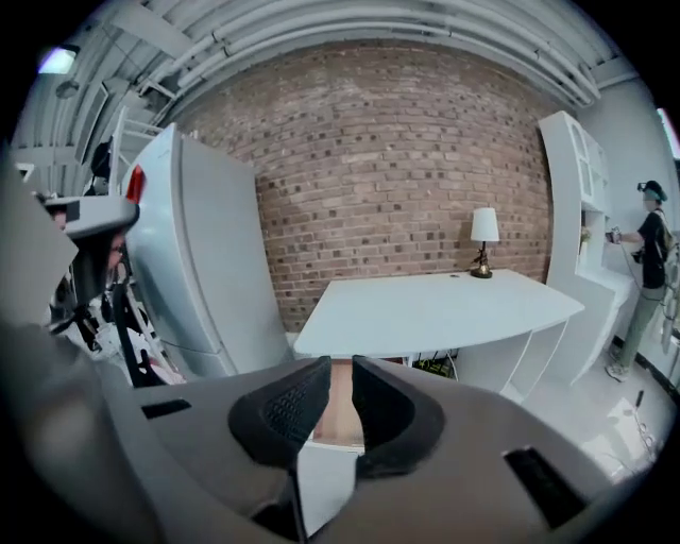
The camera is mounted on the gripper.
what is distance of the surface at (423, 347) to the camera 14.9 inches
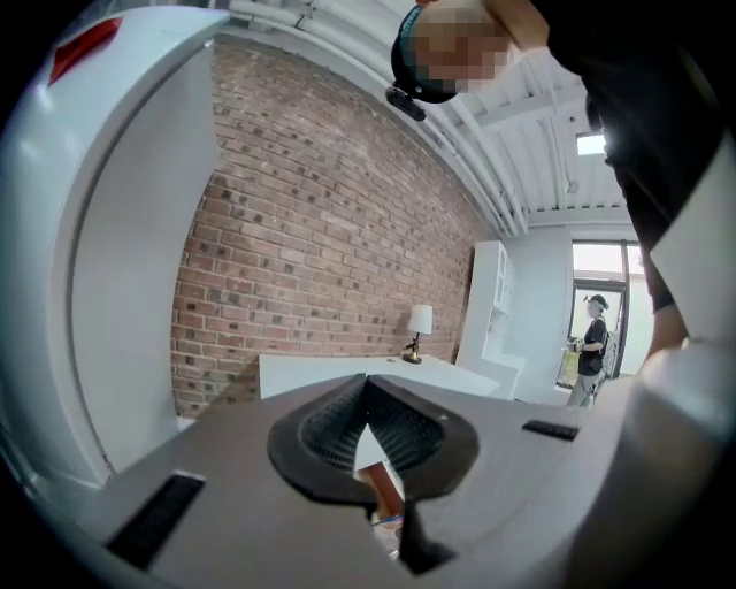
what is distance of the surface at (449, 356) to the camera 66.4 inches
